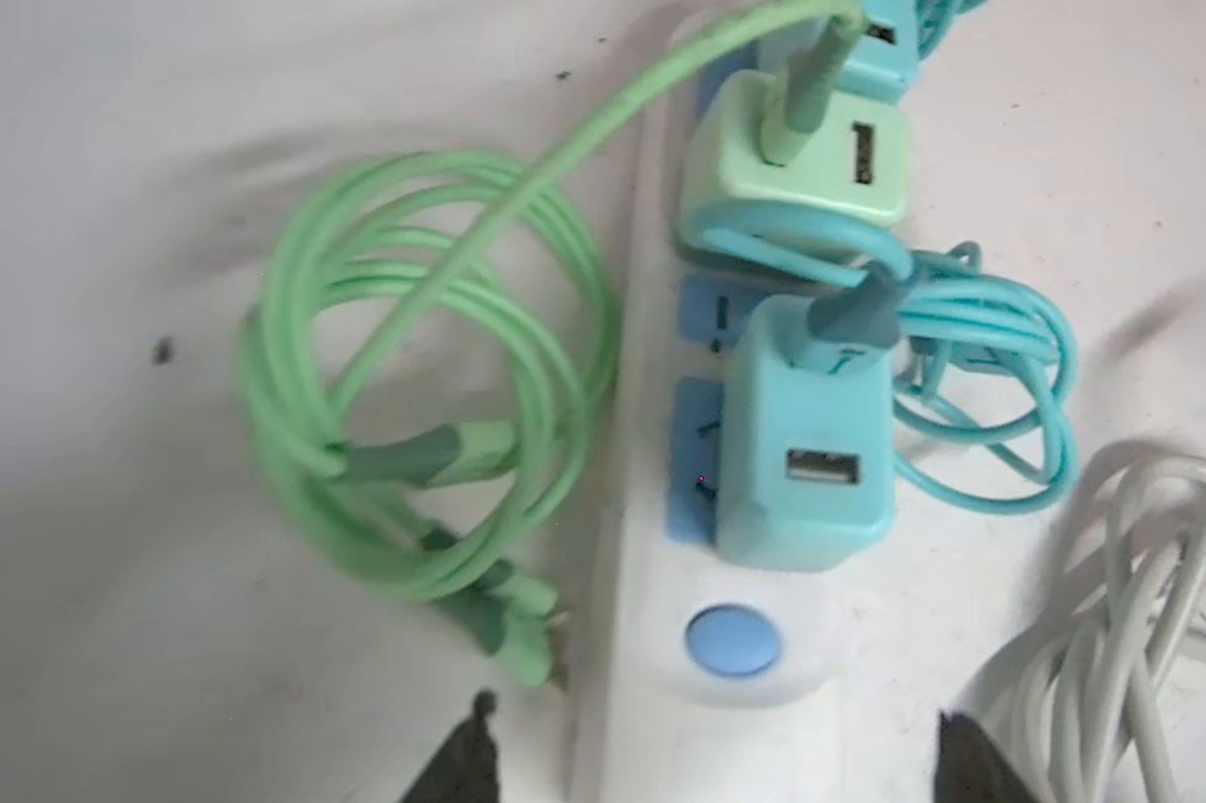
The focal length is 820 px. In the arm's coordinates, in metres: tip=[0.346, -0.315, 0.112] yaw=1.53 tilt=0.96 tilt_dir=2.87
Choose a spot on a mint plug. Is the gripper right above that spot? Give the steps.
Mint plug: at (791, 166)
Where the gripper would land: (602, 738)
Error right in the picture ≈ 0.022 m
Error up in the picture ≈ 0.093 m
Picture right, in the arm's axes = (cos(yaw), sin(yaw)) = (cos(1.53), sin(1.53)) = (0.041, 0.999)
Picture up, in the arm's axes = (-sin(yaw), cos(yaw)) = (-0.999, 0.041)
Move = error right × picture right + error up × picture up = 0.022 × (0.041, 0.999) + 0.093 × (-0.999, 0.041) = (-0.092, 0.026) m
Goal = tip + move = (0.346, -0.315) + (-0.092, 0.026) = (0.254, -0.289) m
Length of the move = √((-0.092)² + 0.026²) = 0.096 m
Lined up (within 0.02 m)? 0.096 ≥ 0.02, so no
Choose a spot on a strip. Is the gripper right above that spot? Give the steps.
Strip: at (634, 571)
Where the gripper would land: (602, 738)
Error right in the picture ≈ 0.004 m
Error up in the picture ≈ 0.028 m
Picture right, in the arm's axes = (cos(yaw), sin(yaw)) = (cos(1.53), sin(1.53)) = (0.041, 0.999)
Picture up, in the arm's axes = (-sin(yaw), cos(yaw)) = (-0.999, 0.041)
Move = error right × picture right + error up × picture up = 0.004 × (0.041, 0.999) + 0.028 × (-0.999, 0.041) = (-0.028, 0.005) m
Goal = tip + move = (0.346, -0.315) + (-0.028, 0.005) = (0.318, -0.310) m
Length of the move = √((-0.028)² + 0.005²) = 0.028 m
Lined up (within 0.02 m)? 0.028 ≥ 0.02, so no
